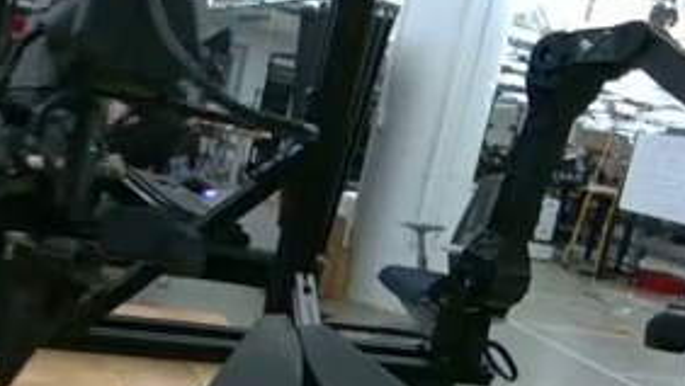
Q: Is the surface at <411, 117> nearer the camera than the surface at <341, 66>, or is it the reverse?
A: surface at <341, 66>
Q: Depth reading at the surface at <445, 183>? Report lengths in centimeters. Round it. Just the number.
A: 360
Q: In the actual world, the surface at <584, 239> is how far from the surface at <445, 183>? Report lengths in centimeters. Round it. Just the number.
A: 172
Q: Give me the depth of the surface at <329, 219>. Report lengths in centimeters. Round it. Just the number.
A: 83
Q: camera to the surface at <584, 239> distance pls
Report lengths in centimeters. Round it. Just the number.
A: 497
Q: Who's closer to the camera, the surface at <282, 251> or the surface at <66, 217>?
A: surface at <66, 217>
Q: Between the surface at <411, 117> and the surface at <341, 66>, how far is it? Report lengths in centimeters. Round it. Just the number.
A: 282
Q: I need the actual distance from the surface at <66, 217> to the surface at <329, 219>, not the on-screen one. Report lengths in centimeters. Round it. Just the number.
A: 46
